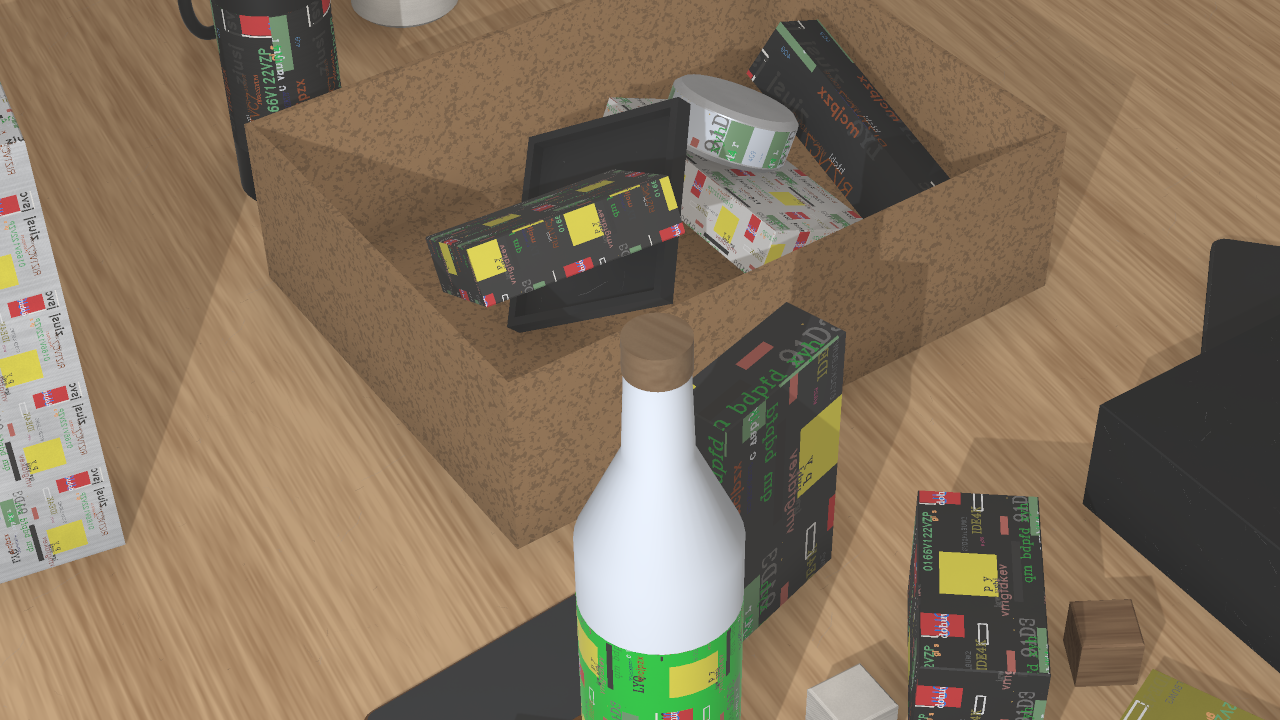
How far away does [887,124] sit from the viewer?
1355 mm

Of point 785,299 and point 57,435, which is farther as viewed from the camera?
point 785,299

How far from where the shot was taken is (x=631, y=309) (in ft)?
4.123

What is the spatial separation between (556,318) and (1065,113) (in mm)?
437

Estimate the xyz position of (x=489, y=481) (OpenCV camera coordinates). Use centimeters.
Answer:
(-8.4, 6.8, 117.6)

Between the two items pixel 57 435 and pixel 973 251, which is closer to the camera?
pixel 57 435

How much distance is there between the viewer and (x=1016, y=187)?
1273 mm

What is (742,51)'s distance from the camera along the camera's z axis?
4.943 feet

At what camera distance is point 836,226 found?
4.332 feet

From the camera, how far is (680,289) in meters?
1.348

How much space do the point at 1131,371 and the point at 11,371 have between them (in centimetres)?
65.5

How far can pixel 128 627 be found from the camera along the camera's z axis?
3.744 feet

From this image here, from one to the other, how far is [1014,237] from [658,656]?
0.483 m

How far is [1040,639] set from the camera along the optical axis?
1.022 meters

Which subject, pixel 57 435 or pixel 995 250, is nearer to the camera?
pixel 57 435

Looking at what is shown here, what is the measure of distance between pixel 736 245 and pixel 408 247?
22.5 cm

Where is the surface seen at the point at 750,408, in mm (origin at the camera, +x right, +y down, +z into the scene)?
(53, 23, 1020)
